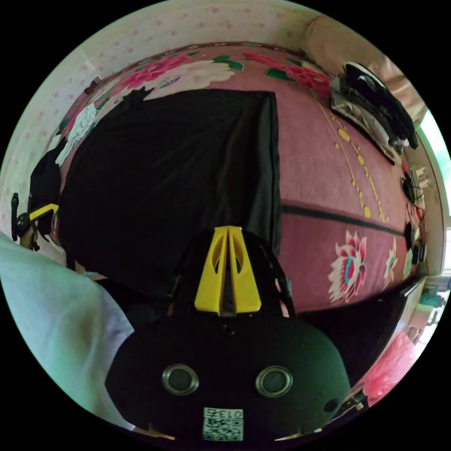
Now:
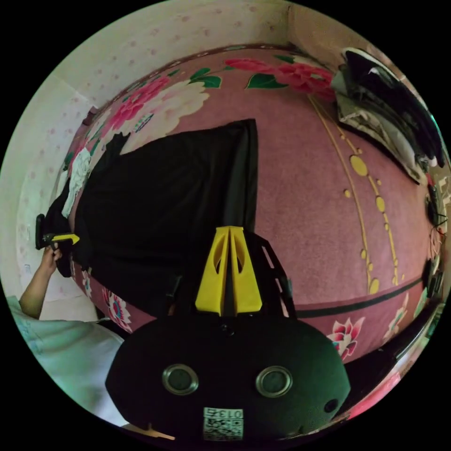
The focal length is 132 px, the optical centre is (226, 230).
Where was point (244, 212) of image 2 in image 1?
[271, 136]
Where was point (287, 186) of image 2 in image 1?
[297, 131]
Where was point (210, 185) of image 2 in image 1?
[244, 118]
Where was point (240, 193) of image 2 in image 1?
[267, 126]
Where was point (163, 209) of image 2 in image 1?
[199, 128]
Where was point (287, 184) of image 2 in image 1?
[297, 130]
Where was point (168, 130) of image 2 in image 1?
[200, 87]
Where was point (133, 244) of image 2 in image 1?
[158, 156]
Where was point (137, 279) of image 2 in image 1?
[154, 188]
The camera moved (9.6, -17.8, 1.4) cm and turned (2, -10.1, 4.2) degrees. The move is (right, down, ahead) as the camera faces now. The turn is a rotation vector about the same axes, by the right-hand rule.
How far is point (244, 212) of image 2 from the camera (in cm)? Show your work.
Same point in image 1: (271, 136)
Lens distortion: too large to triangulate
Depth by eye ≈ 21.3 cm
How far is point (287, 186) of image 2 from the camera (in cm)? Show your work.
Same point in image 1: (297, 131)
Lens distortion: too large to triangulate
Depth by eye ≈ 20.7 cm
